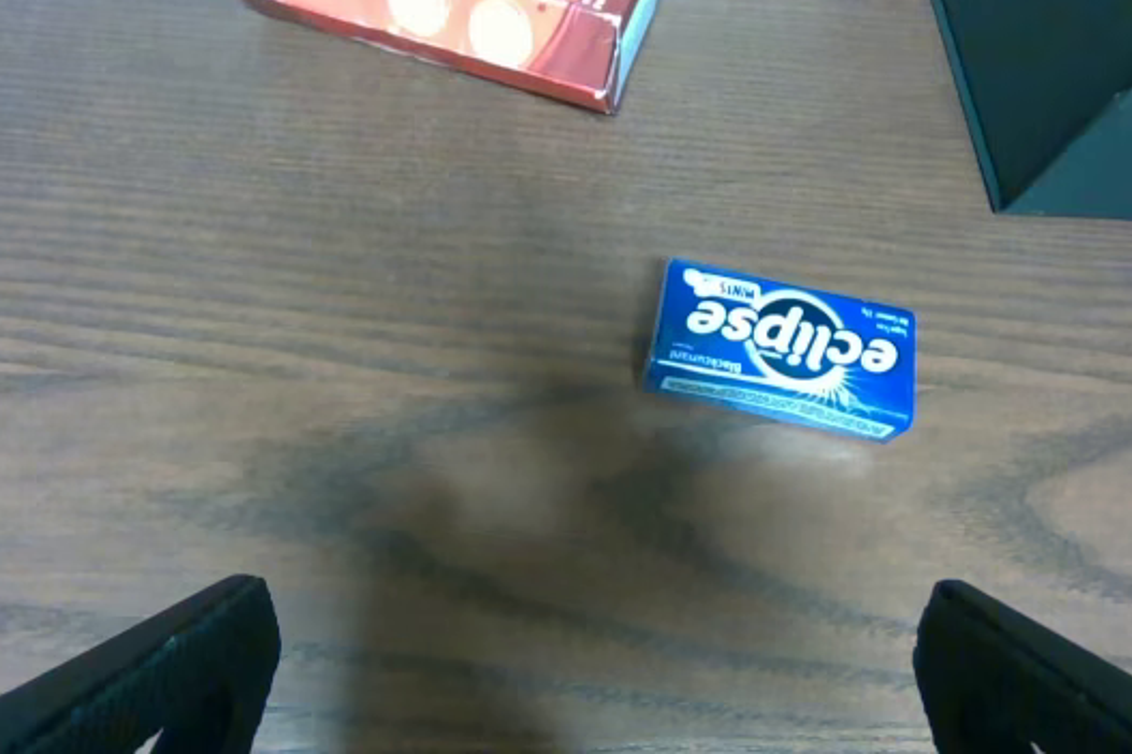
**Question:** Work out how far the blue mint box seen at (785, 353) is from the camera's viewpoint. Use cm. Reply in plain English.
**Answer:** Looks like 19.8 centimetres.

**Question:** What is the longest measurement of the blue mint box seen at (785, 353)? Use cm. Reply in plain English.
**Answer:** Roughly 7.5 centimetres at its longest.

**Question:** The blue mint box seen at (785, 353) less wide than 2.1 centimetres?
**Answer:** no

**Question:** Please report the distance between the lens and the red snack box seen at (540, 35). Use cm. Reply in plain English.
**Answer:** It's 22.7 centimetres away.

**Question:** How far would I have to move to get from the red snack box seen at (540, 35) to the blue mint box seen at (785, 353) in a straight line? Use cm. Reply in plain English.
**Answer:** It comes to 13.0 centimetres.

